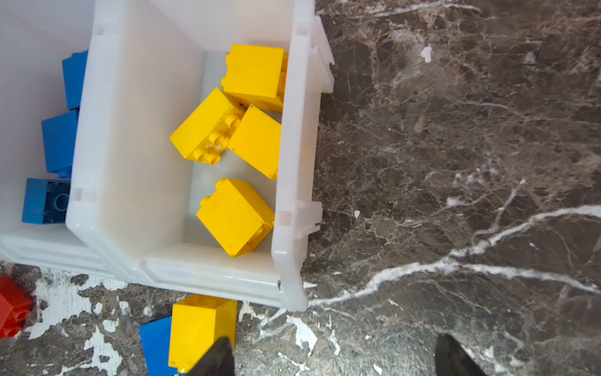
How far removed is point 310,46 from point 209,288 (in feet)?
0.495

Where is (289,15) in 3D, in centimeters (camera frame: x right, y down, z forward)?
(-0.6, -9.9, 18.3)

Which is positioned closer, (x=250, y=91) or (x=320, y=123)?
(x=250, y=91)

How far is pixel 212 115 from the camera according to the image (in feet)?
0.696

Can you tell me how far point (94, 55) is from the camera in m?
0.184

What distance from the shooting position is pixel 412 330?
201 mm

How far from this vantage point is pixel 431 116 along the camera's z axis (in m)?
0.204

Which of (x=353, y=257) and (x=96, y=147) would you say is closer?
(x=96, y=147)

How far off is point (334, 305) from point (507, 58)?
20.2 centimetres

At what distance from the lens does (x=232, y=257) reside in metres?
0.212

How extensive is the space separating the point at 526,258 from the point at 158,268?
0.238 m

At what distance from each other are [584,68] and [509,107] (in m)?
0.052

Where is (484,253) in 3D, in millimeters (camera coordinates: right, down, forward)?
(123, 41, 190)

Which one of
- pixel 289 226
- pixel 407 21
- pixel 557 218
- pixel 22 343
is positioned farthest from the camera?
pixel 22 343

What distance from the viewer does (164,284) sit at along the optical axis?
0.705 feet

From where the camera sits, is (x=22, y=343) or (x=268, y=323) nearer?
(x=268, y=323)

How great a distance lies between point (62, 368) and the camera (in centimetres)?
27.9

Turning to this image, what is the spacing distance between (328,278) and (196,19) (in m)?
0.188

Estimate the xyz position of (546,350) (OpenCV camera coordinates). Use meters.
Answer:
(0.157, 0.097, 0.178)

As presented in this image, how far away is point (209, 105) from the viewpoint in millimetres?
213

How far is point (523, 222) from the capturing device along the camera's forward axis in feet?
0.605

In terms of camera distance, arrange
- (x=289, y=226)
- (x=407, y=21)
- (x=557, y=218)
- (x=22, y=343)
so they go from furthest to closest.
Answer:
(x=22, y=343) → (x=407, y=21) → (x=557, y=218) → (x=289, y=226)

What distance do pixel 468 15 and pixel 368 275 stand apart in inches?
7.36
